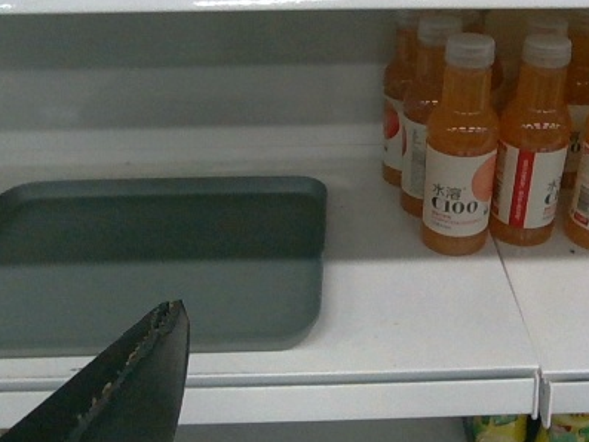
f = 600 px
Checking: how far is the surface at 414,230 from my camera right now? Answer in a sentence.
In this image, the depth of the surface at 414,230 is roughly 59 cm.

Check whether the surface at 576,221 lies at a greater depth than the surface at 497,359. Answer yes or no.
yes

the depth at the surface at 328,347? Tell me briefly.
The camera depth at the surface at 328,347 is 46 cm.

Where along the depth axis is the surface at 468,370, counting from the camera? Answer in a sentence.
The estimated depth of the surface at 468,370 from the camera is 43 cm.

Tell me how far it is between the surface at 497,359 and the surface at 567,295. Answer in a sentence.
Between the surface at 497,359 and the surface at 567,295, the distance is 11 cm.

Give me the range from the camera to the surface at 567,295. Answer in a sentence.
From where the picture was taken, the surface at 567,295 is about 49 cm away.

